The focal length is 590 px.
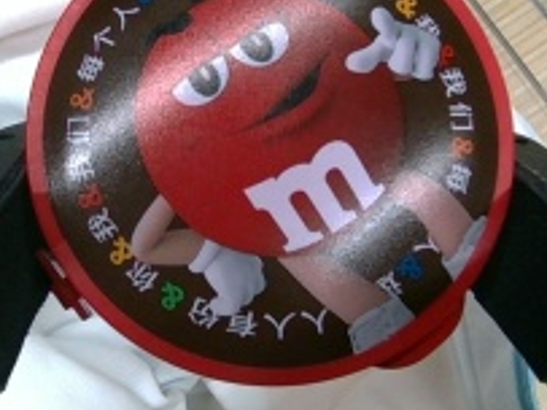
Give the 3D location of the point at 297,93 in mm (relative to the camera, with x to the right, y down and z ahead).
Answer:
(3, -16, 84)

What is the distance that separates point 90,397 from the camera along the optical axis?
193 millimetres

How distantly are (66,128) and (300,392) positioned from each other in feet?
0.591

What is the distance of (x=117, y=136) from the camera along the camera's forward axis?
0.267 ft

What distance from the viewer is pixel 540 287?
86 mm

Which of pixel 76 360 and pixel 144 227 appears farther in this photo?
pixel 76 360

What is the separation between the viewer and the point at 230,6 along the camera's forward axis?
0.082 meters

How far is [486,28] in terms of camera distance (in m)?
0.280

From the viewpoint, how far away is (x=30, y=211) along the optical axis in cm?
8.3

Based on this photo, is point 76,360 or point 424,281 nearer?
point 424,281

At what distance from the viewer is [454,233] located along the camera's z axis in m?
0.086

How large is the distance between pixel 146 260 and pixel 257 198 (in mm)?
18

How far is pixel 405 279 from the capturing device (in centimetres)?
8.5

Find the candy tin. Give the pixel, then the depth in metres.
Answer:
(265,144), 0.083 metres

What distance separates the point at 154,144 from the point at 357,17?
3.4 centimetres

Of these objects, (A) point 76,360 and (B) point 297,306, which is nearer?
(B) point 297,306

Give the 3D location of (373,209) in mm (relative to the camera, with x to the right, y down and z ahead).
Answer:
(14, 0, 85)
